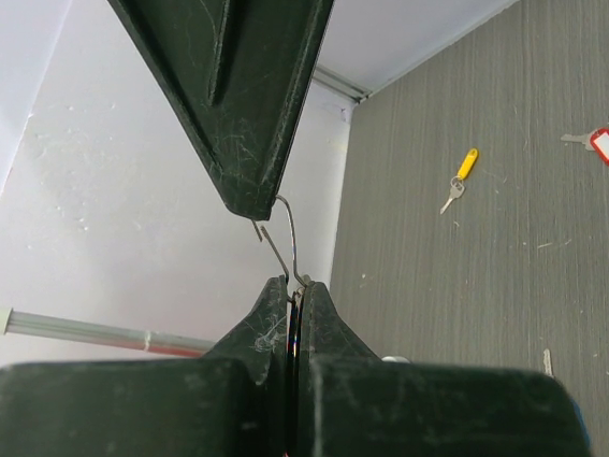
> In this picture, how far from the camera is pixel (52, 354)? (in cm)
About 61.4 cm
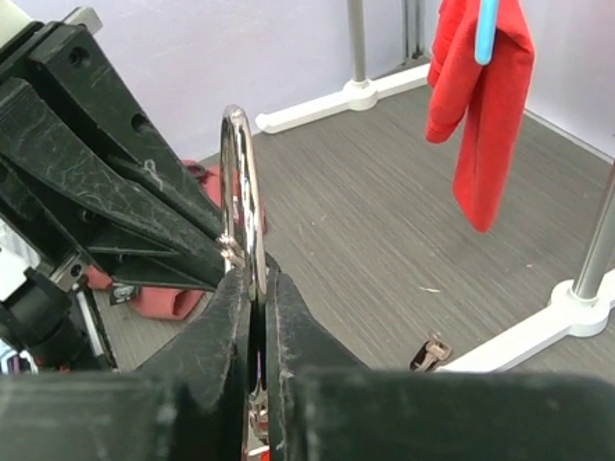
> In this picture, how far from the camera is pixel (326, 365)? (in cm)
About 8.4 cm
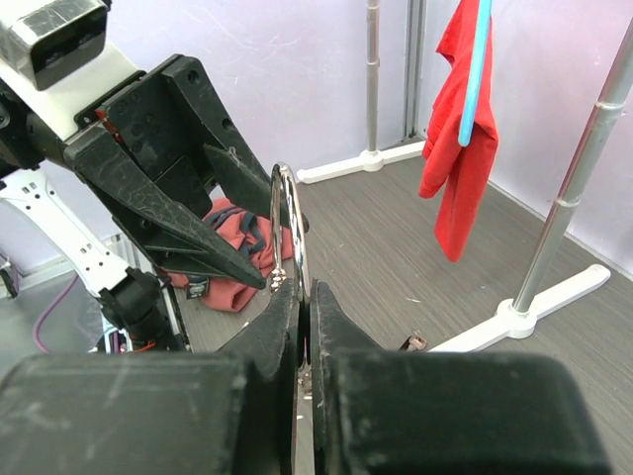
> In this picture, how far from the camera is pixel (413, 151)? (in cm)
About 95.0 cm
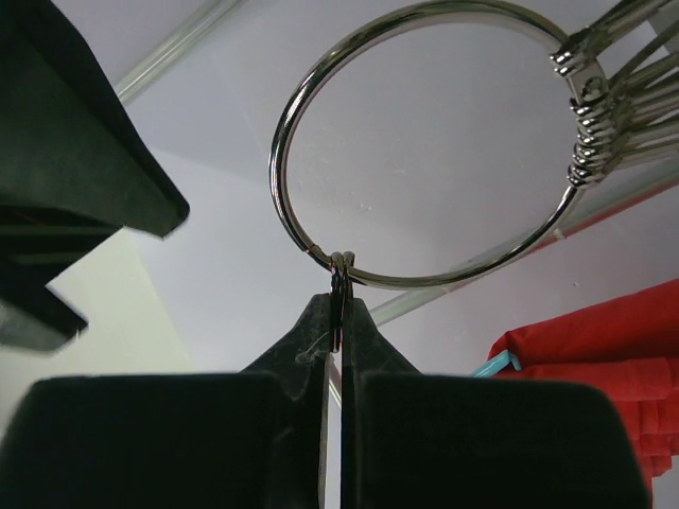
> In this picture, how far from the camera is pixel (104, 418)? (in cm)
About 3.3 cm
